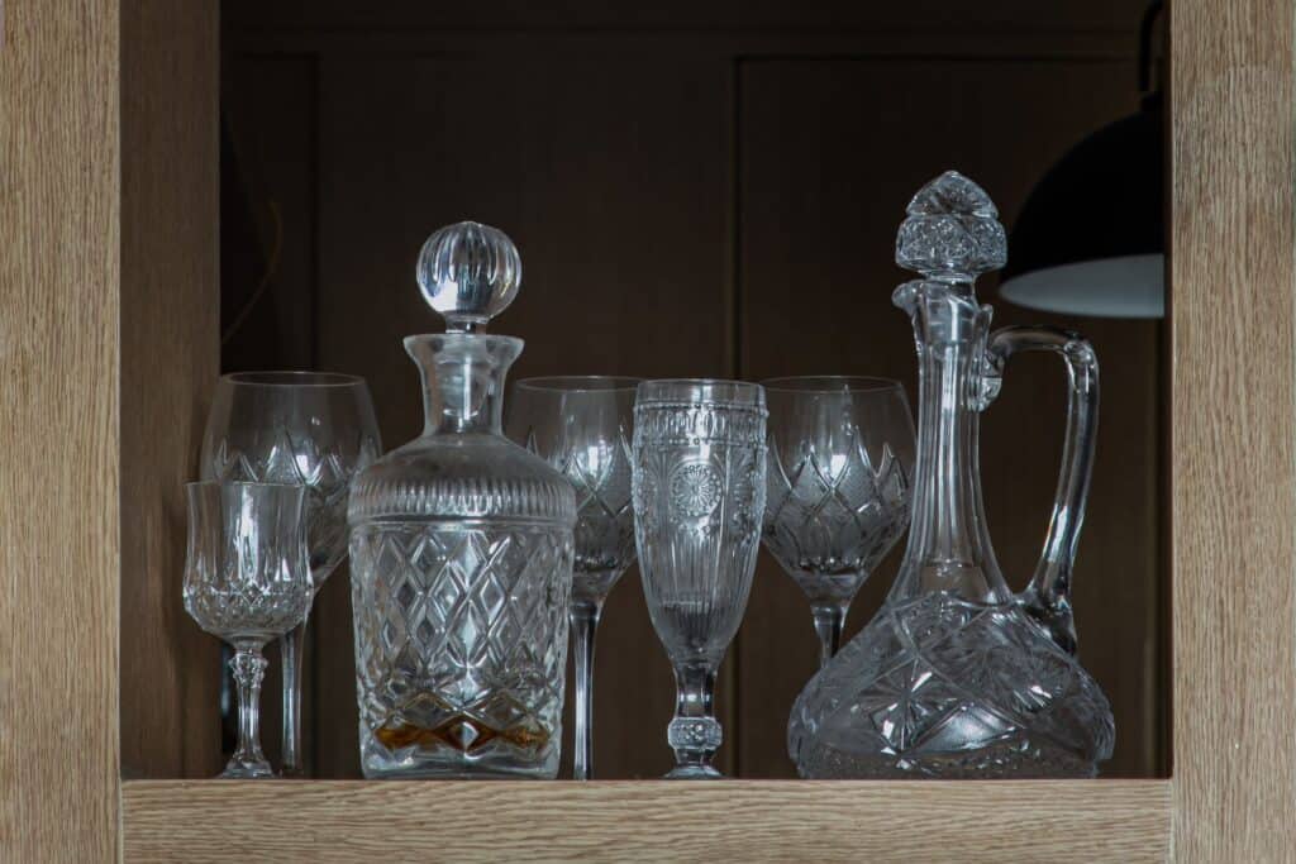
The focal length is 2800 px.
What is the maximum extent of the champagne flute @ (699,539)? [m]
It comes to about 0.20 meters.
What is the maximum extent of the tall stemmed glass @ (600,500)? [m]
It comes to about 0.21 meters.
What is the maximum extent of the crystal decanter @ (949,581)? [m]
It comes to about 0.30 meters.
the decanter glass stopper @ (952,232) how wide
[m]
I'd say 0.05 meters.
